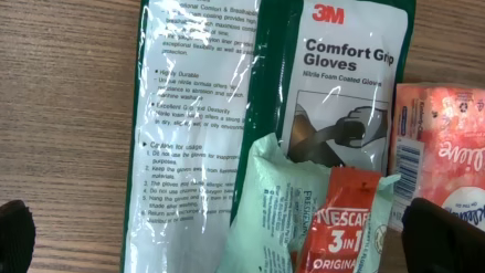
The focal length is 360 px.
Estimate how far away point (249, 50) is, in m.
0.167
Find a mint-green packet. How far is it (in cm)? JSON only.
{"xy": [270, 214], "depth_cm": 13.9}
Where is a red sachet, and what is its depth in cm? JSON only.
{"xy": [336, 237], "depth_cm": 13.1}
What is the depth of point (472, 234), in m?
0.074
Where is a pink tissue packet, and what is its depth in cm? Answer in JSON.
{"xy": [451, 154], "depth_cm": 16.6}
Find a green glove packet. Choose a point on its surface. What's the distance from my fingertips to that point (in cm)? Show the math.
Where the fingertips would meet: at (217, 221), depth ≈ 9.5 cm
Green glove packet: at (197, 93), depth ≈ 16.6 cm
Forward = object depth - fingertip depth = 16.6 - 9.5 = 7.1 cm
Right of the fingertips ≈ -1.0 cm
Down from the fingertips ≈ -3.4 cm
Distance = sqrt(forward^2 + right^2 + down^2) = sqrt(7.1^2 + (-1.0)^2 + (-3.4)^2) = 7.9 cm
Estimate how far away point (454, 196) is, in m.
0.169
